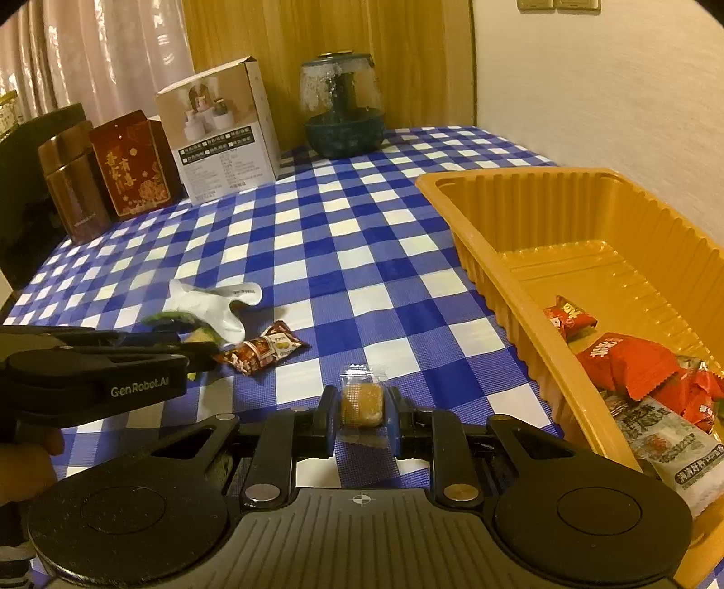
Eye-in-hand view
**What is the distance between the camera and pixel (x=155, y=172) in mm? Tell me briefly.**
Roughly 415 mm.

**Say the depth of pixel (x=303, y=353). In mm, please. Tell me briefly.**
Somewhere near 208 mm.

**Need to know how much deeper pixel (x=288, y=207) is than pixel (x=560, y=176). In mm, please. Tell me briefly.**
Something like 139 mm.

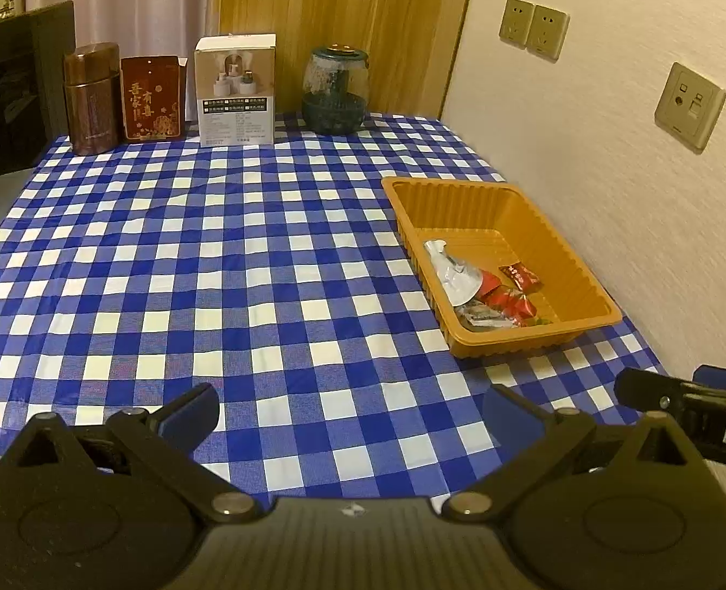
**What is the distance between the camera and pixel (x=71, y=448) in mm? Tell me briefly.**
Roughly 64 mm.

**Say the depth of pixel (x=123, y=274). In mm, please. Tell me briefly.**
Somewhere near 403 mm.

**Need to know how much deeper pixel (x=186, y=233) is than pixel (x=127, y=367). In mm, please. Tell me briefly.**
Something like 149 mm.

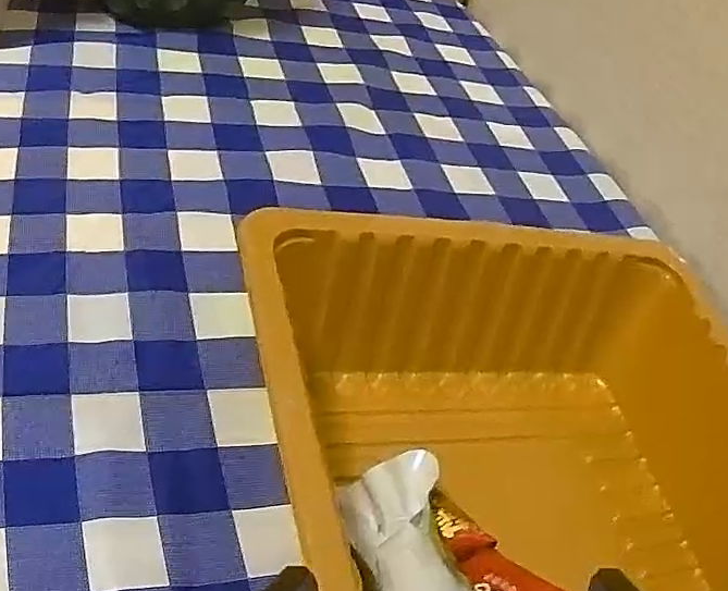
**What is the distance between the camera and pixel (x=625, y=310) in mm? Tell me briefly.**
Roughly 371 mm.

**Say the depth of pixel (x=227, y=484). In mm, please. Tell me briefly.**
Somewhere near 290 mm.

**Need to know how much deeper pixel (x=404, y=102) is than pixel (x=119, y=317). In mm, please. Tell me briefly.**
Something like 202 mm.

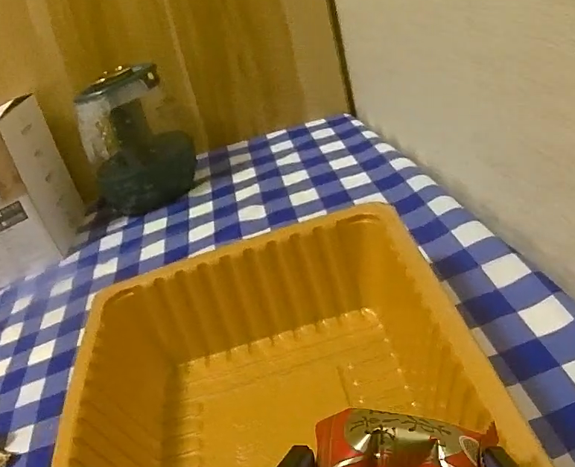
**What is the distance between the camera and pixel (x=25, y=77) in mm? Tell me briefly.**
Roughly 662 mm.

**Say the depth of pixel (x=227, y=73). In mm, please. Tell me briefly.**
Somewhere near 723 mm.

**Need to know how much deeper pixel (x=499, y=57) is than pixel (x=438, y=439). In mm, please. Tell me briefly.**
Something like 219 mm.

